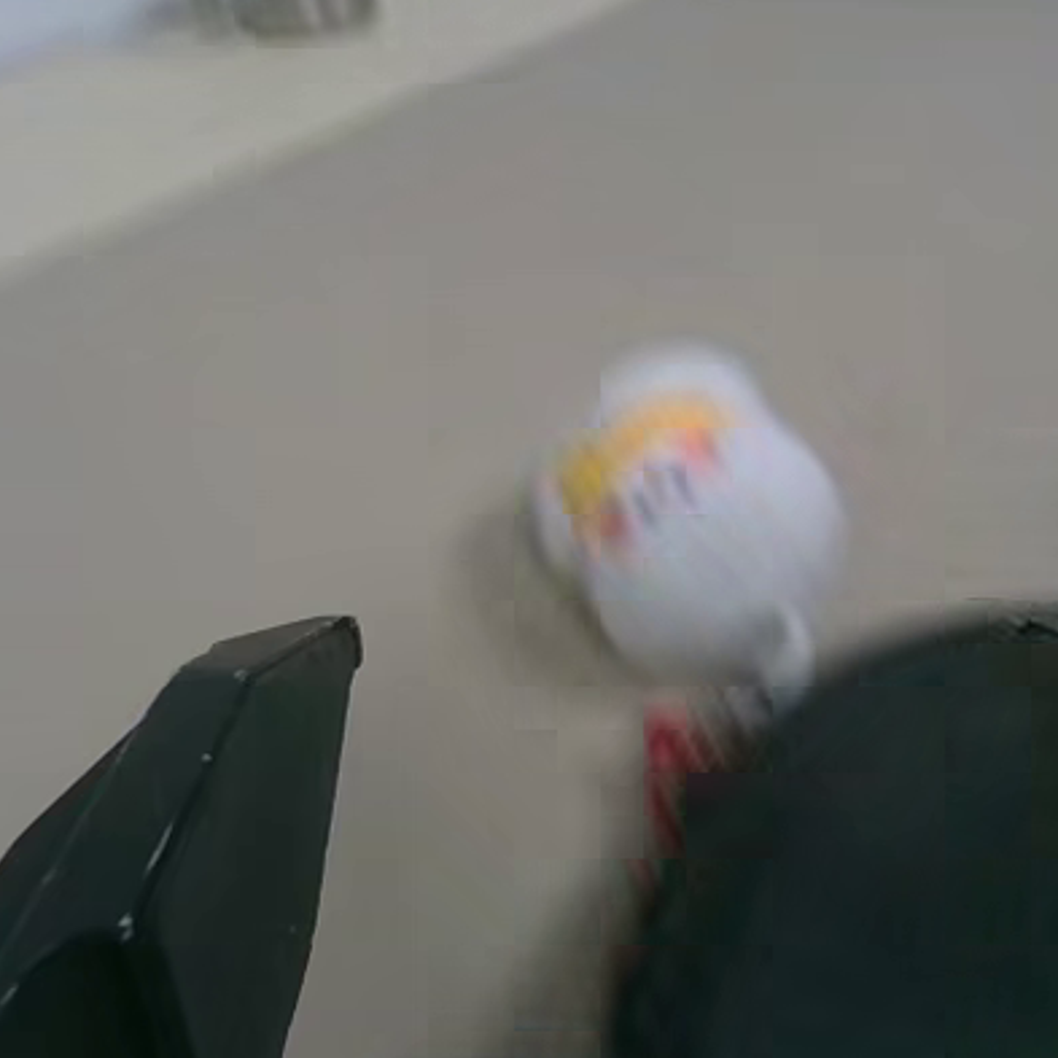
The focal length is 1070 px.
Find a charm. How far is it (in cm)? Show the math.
Position in the image: (687, 507)
Edge pixels: (595, 407), (787, 639)
Size in pixels = sqrt((787 - 595)**2 + (639 - 407)**2) = 301 px
Physical size ~ 6.4 cm
Distance = focal length * physical size / size in pixels = 1070 * 6.4 / 301 = 22.8 cm
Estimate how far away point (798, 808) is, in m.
0.182
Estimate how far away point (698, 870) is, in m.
0.174
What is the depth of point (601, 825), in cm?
19.8
